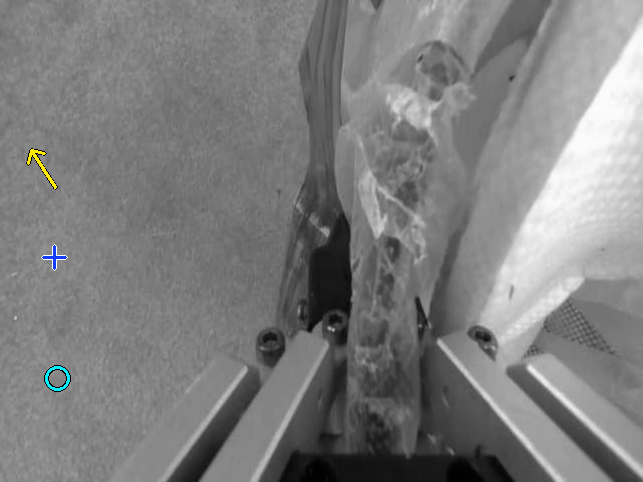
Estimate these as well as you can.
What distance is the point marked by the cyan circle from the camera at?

The point marked by the cyan circle lies at roughly 35.9cm from the camera.

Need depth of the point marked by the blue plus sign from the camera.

Seen from the camera, the point marked by the blue plus sign lies at a depth of 37.5cm.

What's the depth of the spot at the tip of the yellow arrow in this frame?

Relative to the camera, the spot at the tip of the yellow arrow sits at a depth of 38.4cm.

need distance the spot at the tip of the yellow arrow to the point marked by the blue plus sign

Going straight from the spot at the tip of the yellow arrow to the point marked by the blue plus sign covers 10.2cm.

